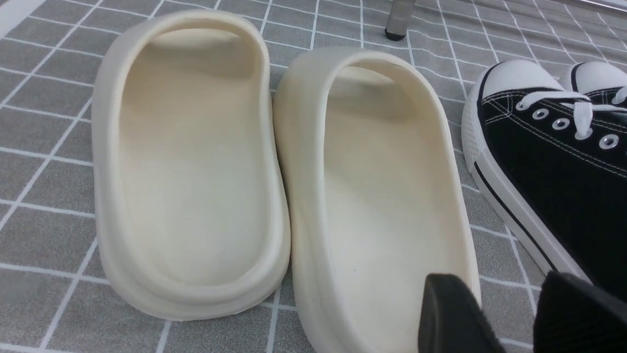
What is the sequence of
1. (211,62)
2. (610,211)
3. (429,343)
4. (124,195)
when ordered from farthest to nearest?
(211,62)
(610,211)
(124,195)
(429,343)

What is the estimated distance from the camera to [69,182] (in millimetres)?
277

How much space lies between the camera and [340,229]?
265 millimetres

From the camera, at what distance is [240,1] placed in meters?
0.500

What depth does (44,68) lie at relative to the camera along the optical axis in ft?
1.156

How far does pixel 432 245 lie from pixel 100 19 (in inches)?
13.08

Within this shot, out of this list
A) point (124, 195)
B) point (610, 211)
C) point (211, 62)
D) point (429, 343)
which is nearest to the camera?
point (429, 343)

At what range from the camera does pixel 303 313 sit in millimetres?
229

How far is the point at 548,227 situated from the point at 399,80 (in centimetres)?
12.2

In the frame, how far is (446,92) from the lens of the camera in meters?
0.440

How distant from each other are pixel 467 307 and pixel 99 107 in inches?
8.81

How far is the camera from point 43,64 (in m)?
0.356

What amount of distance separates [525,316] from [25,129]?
309 millimetres

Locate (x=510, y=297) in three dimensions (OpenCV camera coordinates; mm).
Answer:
(110, 67, 276)

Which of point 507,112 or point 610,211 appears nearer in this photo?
point 610,211

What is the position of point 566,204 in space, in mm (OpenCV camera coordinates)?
(145, 16, 287)

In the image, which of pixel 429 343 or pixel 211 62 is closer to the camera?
pixel 429 343

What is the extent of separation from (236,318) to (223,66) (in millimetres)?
162

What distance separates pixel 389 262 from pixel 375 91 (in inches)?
4.62

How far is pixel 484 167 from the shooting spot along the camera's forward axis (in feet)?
1.136

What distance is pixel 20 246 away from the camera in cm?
24.0

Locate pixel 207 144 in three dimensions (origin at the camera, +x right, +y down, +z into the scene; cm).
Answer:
(-6.2, -1.9, 29.2)
